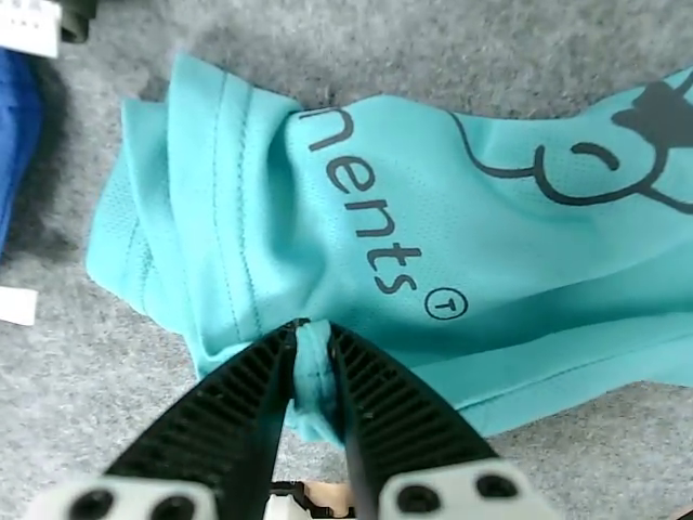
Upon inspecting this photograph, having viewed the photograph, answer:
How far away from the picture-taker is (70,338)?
0.188m

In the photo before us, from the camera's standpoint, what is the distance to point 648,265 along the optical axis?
5.42 inches

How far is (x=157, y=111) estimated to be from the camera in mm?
124

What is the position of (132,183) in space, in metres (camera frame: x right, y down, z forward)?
(-0.051, -0.018, 0.126)

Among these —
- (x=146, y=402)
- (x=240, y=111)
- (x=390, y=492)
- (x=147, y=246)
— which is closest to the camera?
(x=390, y=492)

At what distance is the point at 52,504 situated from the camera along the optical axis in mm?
70

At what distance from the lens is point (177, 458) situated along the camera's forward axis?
8.1cm

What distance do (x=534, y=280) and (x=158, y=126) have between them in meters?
0.108

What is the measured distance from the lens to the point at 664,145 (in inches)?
5.26

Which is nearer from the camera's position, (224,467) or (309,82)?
(224,467)

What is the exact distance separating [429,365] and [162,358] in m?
0.106

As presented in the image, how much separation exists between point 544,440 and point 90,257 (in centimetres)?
19.4

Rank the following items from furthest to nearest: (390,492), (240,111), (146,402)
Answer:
(146,402)
(240,111)
(390,492)

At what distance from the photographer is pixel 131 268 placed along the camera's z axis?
0.480 feet

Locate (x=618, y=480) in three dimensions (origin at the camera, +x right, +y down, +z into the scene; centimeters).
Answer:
(13.1, 10.5, 22.6)

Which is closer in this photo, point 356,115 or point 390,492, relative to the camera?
point 390,492

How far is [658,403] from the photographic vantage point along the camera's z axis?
0.662 ft

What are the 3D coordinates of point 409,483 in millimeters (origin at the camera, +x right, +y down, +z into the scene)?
(11, 34, 74)

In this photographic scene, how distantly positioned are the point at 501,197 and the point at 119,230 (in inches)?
4.24

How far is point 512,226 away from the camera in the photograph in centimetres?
13.4

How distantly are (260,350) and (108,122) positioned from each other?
0.083 m

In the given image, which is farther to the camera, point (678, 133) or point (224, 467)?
point (678, 133)

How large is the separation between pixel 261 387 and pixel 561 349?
8.9cm
